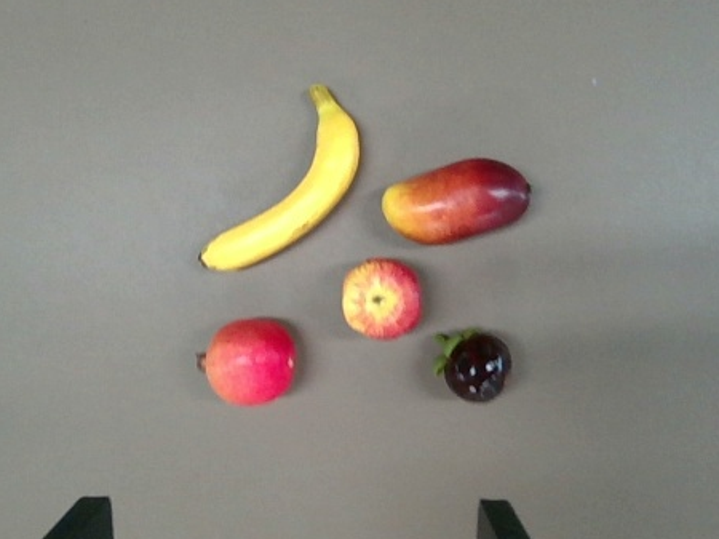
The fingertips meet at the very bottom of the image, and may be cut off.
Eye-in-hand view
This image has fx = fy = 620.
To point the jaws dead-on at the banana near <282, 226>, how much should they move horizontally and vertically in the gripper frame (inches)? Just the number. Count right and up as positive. (-1.4, 3.6)
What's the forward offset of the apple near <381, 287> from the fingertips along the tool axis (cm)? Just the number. 34.9
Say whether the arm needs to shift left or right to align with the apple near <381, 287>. right
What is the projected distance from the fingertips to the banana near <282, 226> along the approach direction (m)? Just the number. 0.386
